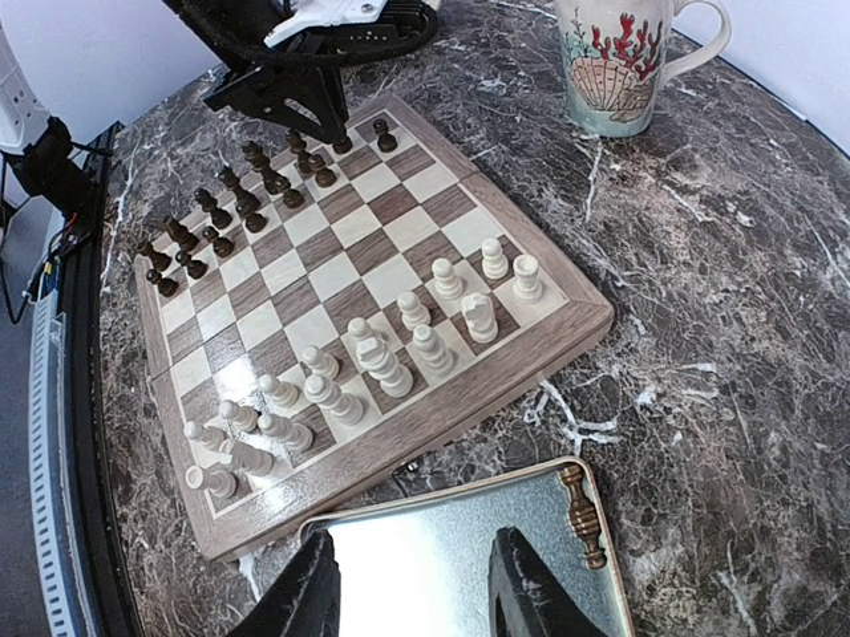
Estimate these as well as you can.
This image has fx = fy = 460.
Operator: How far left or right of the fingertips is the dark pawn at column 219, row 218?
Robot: 16.1 centimetres to the left
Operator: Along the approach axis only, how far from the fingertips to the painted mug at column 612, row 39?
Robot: About 24.3 centimetres
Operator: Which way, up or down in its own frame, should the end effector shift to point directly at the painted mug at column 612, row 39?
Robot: Up
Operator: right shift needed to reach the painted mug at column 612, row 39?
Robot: Yes
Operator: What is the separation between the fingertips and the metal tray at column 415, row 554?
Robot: About 15.9 centimetres
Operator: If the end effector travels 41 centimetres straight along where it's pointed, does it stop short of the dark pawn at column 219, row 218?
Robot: No
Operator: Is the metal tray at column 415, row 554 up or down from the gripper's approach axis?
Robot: Down
